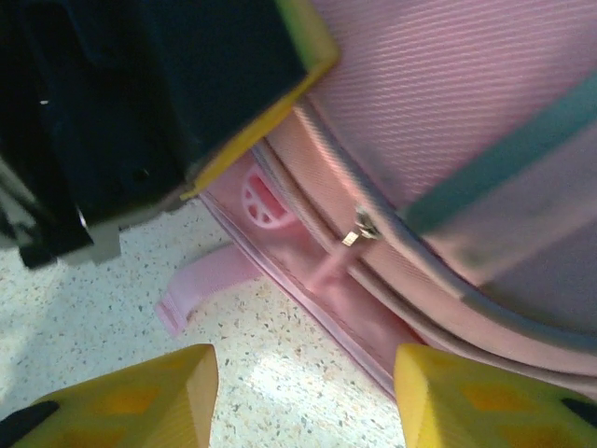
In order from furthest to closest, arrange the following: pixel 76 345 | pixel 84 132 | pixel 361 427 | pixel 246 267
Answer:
pixel 76 345, pixel 246 267, pixel 361 427, pixel 84 132

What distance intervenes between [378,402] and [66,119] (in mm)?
179

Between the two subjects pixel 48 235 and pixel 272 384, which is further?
pixel 272 384

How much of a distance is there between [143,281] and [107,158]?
0.631 feet

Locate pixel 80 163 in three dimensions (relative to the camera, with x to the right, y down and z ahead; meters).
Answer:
(-0.041, -0.012, 0.068)

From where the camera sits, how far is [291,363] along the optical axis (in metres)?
0.202

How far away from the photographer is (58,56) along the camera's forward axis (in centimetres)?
6.9

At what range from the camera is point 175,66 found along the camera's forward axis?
0.071 meters

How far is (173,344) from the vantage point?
232 millimetres

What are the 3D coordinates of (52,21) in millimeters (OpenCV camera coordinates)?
(-47, -39, 69)

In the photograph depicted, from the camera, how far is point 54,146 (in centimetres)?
6.7

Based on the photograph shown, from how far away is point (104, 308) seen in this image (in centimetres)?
25.6

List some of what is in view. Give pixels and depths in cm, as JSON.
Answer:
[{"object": "pink strap", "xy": [201, 285], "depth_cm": 22.6}]

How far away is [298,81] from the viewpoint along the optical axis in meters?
0.084

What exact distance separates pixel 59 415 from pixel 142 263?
0.195 metres

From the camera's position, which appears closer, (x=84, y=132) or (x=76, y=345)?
(x=84, y=132)

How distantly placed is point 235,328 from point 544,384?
0.173 m

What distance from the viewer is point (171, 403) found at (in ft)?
0.212
